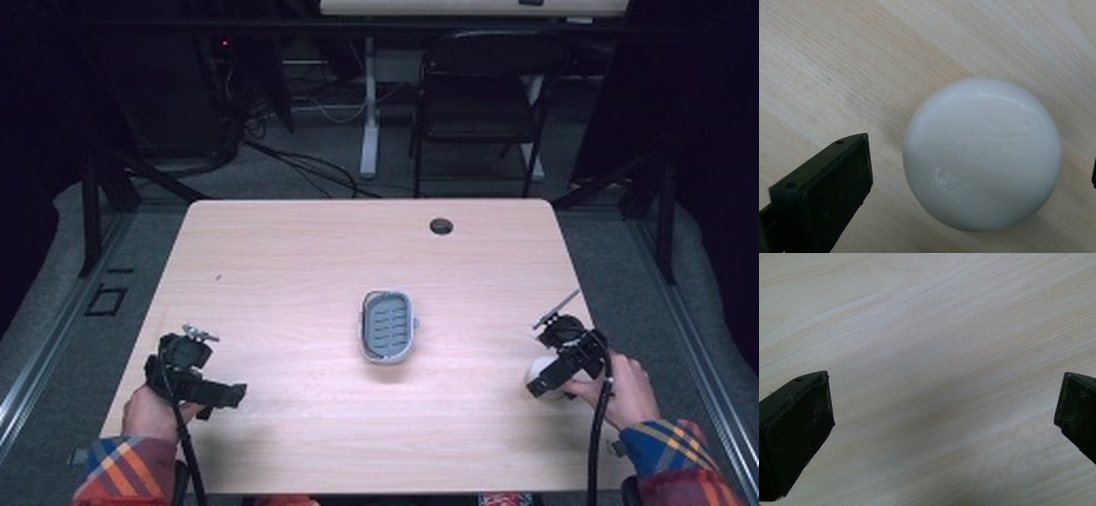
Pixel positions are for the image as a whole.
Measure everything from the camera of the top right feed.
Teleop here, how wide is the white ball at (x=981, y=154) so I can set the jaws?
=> 6.9 cm
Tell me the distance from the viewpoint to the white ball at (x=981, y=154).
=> 9.5 cm
